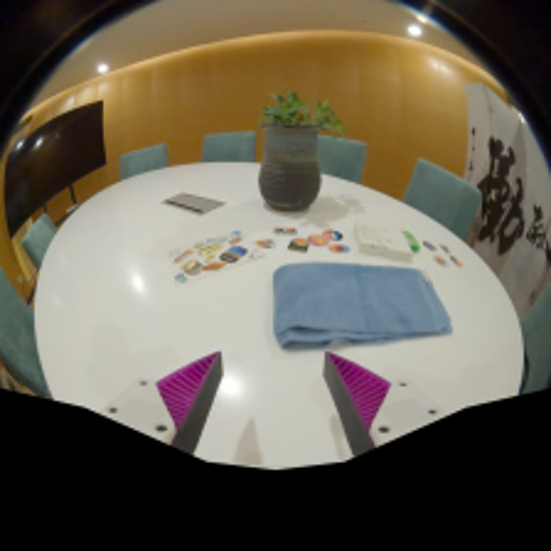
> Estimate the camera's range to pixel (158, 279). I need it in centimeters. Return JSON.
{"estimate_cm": 42.5}
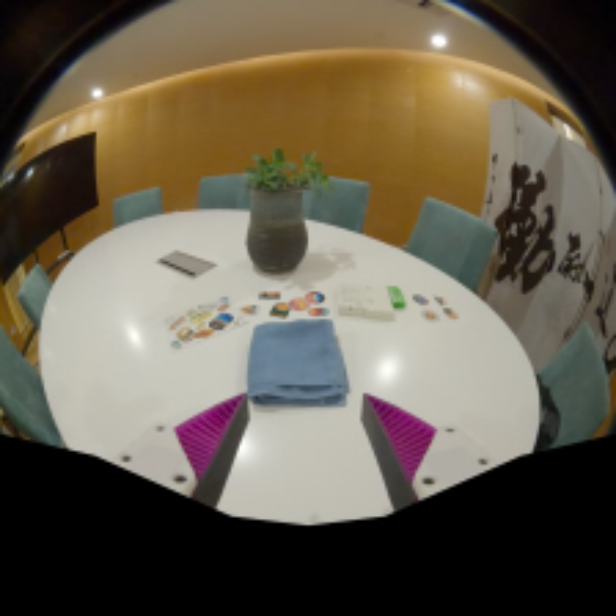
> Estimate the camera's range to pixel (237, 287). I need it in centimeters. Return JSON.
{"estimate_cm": 71.8}
